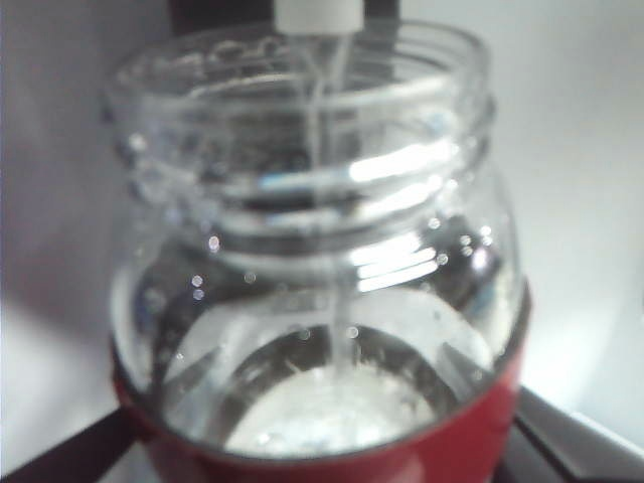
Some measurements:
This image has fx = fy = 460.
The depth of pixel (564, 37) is 228 mm.
